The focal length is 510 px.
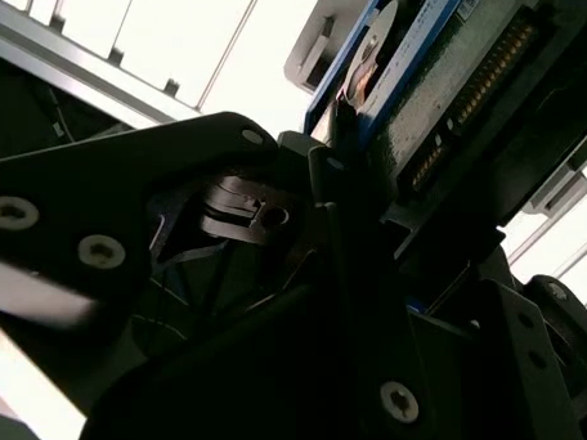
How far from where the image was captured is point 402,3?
160 millimetres

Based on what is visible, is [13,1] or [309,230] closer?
[309,230]

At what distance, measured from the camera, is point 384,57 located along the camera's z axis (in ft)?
0.519

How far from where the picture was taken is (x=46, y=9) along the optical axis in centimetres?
32.3

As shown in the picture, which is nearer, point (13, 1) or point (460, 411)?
point (460, 411)

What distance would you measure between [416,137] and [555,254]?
32.1 centimetres

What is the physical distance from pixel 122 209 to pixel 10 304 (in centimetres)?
2.0

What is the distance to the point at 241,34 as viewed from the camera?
1.038ft

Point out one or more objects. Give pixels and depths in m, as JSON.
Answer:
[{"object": "disk", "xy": [466, 52], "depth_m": 0.105}]

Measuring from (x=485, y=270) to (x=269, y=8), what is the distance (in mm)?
244

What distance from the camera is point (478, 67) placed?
98 mm

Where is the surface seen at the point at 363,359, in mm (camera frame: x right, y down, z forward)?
(10, 19, 70)

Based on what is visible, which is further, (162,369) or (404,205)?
(404,205)

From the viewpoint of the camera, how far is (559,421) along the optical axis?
76 mm

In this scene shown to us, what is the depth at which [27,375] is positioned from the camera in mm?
70

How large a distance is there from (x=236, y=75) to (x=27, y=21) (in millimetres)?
134

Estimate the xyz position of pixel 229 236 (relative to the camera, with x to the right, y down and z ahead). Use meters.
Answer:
(-0.013, 0.003, 0.110)

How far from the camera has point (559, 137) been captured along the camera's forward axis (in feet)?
0.315
